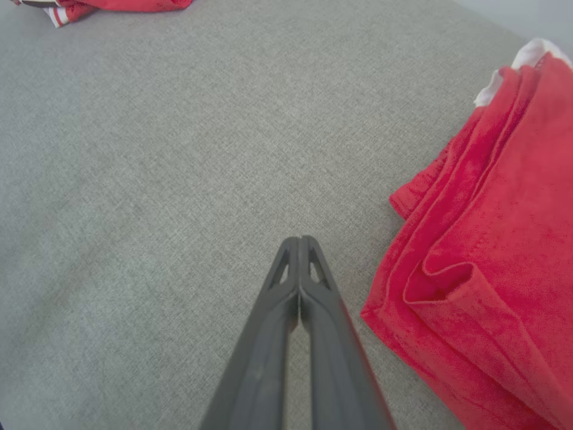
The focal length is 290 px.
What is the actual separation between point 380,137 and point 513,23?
19.3 cm

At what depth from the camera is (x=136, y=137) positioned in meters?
0.211

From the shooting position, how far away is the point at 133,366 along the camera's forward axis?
0.156 meters

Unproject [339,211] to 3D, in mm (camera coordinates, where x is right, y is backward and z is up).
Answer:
(31, -167, 2)

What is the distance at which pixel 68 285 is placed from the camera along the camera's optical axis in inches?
7.14

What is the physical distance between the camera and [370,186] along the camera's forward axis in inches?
6.75

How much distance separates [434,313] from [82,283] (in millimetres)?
196

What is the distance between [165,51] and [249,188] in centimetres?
14.9

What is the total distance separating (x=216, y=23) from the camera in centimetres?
25.3

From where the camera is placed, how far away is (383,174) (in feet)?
0.571

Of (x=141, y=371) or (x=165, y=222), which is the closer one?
(x=141, y=371)

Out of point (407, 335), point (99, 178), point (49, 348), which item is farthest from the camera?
point (99, 178)

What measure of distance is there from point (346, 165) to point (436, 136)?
63 mm

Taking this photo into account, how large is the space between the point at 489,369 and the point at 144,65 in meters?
0.295

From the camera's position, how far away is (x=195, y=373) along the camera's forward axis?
0.147 metres

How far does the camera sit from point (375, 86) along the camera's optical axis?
0.672 ft

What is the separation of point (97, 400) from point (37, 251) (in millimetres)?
106

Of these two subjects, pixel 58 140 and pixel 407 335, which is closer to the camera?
pixel 407 335

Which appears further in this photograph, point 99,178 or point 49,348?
point 99,178

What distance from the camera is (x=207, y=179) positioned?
0.188 metres

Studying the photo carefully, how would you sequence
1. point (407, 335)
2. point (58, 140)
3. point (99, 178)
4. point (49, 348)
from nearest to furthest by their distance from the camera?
point (407, 335) → point (49, 348) → point (99, 178) → point (58, 140)

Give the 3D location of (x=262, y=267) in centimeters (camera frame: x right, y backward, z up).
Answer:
(-1.3, -16.0, -2.9)

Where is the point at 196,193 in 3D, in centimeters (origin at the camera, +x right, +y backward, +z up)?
(-5.5, -18.5, 1.3)
